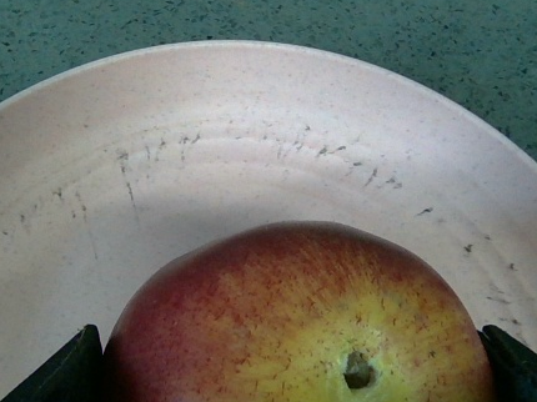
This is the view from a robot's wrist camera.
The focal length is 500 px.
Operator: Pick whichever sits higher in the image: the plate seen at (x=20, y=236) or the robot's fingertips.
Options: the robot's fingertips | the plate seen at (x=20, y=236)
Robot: the plate seen at (x=20, y=236)
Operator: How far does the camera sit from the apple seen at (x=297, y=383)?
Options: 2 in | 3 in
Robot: 3 in
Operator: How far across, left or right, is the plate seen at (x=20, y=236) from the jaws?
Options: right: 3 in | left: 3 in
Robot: left: 3 in
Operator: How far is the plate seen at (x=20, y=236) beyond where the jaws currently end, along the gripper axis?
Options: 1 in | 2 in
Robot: 2 in
